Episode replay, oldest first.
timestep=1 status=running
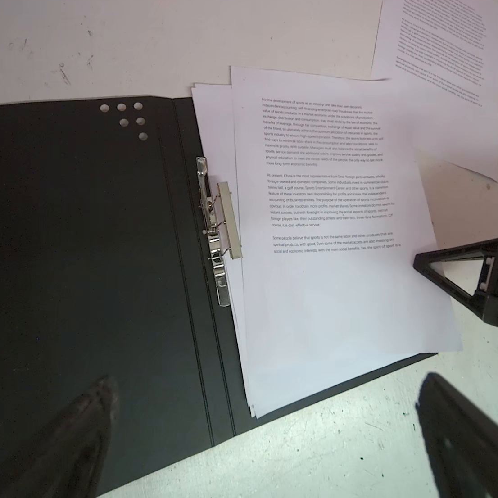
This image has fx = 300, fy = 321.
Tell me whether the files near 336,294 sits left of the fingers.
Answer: No
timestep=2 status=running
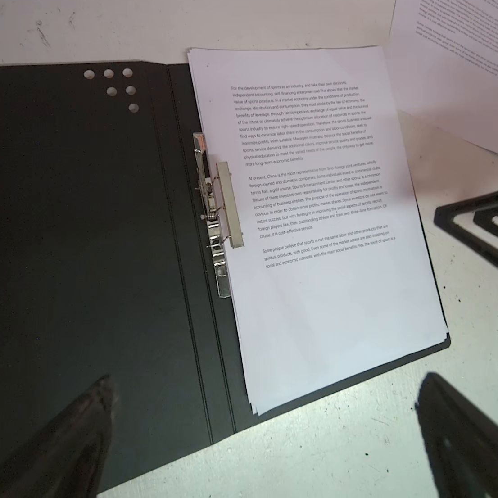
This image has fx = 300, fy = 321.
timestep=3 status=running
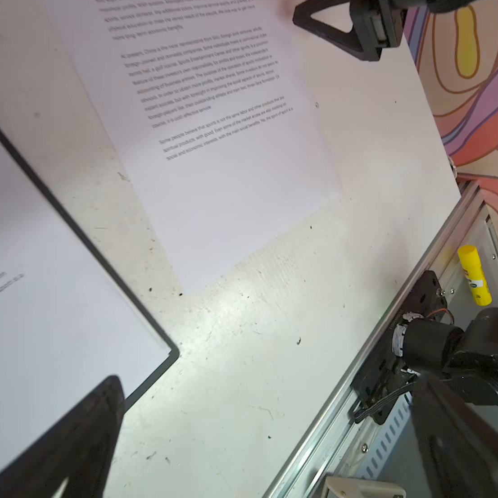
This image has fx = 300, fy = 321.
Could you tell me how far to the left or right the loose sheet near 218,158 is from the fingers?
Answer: Left 1.5 inches
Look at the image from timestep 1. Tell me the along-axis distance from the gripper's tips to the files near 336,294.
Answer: 7.5 inches
